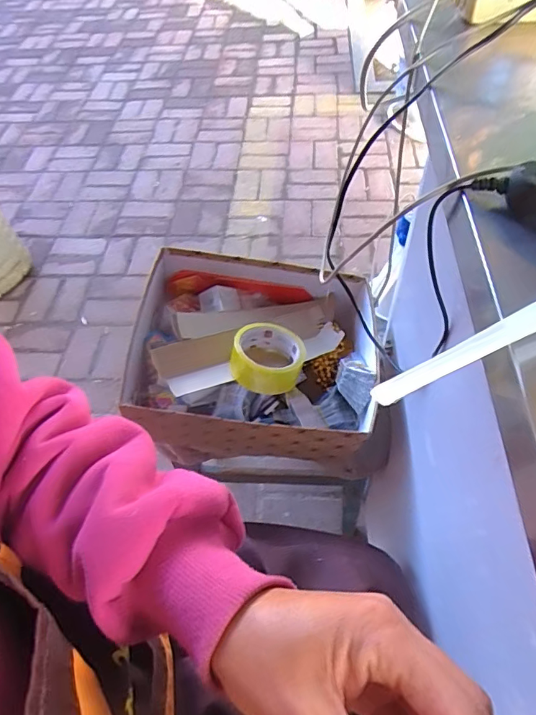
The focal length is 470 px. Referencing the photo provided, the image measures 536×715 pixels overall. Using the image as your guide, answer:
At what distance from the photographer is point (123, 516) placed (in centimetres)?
24.4

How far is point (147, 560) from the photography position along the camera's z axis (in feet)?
0.793

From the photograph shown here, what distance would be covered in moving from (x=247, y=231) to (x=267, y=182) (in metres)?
0.224

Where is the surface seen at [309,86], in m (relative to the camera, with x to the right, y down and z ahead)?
(0.161, -1.038, 1.808)

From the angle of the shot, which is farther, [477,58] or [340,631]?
[477,58]

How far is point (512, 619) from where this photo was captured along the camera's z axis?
0.405 meters

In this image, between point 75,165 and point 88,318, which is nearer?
point 88,318

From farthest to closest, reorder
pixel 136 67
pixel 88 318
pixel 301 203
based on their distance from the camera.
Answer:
1. pixel 136 67
2. pixel 301 203
3. pixel 88 318

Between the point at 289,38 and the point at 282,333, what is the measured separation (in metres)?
1.886

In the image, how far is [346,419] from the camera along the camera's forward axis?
595mm

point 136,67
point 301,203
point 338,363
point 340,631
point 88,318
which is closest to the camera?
point 340,631

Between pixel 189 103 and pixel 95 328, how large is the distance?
1.109 meters

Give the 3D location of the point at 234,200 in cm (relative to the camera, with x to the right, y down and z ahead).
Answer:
(-11.0, -52.1, 156.9)

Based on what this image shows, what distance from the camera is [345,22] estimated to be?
2218mm

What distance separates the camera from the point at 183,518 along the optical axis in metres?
0.257

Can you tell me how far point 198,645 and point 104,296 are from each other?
52.04 inches

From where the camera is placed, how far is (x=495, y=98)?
1.550 ft

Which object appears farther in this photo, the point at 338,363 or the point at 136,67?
the point at 136,67

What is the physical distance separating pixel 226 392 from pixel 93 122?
1.877m

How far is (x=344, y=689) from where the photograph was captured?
0.615 ft

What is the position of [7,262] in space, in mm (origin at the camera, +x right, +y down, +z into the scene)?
(-772, -280, 1395)

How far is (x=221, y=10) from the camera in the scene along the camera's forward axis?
2163 mm

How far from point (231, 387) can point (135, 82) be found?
207.6 centimetres
